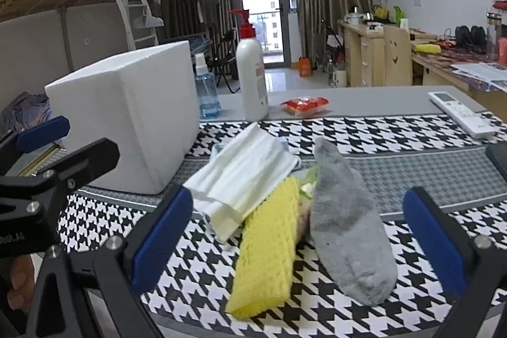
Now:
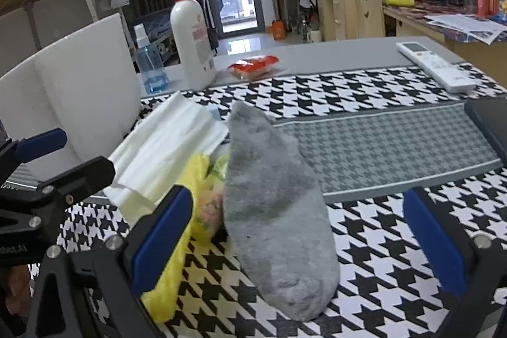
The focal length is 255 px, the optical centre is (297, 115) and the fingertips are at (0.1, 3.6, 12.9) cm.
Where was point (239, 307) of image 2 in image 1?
[320, 299]
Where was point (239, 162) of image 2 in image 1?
[324, 186]
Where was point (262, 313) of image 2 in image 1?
[340, 302]
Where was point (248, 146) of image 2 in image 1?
[330, 173]
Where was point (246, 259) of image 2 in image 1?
[328, 260]
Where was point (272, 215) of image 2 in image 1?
[343, 228]
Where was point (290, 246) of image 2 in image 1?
[361, 250]
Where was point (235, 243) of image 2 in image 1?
[318, 248]
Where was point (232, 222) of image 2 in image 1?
[316, 232]
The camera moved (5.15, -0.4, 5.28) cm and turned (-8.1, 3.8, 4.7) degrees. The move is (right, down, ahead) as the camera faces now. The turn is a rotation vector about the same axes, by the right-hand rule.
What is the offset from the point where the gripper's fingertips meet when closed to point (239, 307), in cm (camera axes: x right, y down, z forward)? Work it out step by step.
Match in image 1: (320, 299)
Lens distortion: too large to triangulate
Depth by eye ≈ 11.8 cm
Right of the camera ≈ -3.5 cm
Down from the camera ≈ 11.5 cm
From the fingertips = (right, down, depth) - fingertips = (-3.5, 11.5, 11.8) - (0.1, 3.6, 12.9) = (-3.6, 7.9, -1.1) cm
If I closed now, would that point be between the fingertips? no
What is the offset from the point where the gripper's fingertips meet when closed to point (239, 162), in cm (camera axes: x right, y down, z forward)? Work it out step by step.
Match in image 1: (324, 186)
Lens distortion: small
Without the rotation = (324, 186) rotated by (8.1, -3.8, -4.7) degrees = (311, 146)
Shift in x = 311 - 239 = 72 px
Pixels from centre = 311 - 297 = 14 px
Depth = (focal length × move right - pixels from centre × move ahead) / shift = (255 × 5.15 - 14 × 5.28) / 72 = (1313.25 - 73.92) / 72 = 1239.33 / 72 = 17.2 cm
Right of the camera ≈ -4.0 cm
Down from the camera ≈ 3.3 cm
From the fingertips = (right, down, depth) - fingertips = (-4.0, 3.3, 17.2) - (0.1, 3.6, 12.9) = (-4.1, -0.3, 4.3) cm
If I closed now, would that point be between the fingertips? no
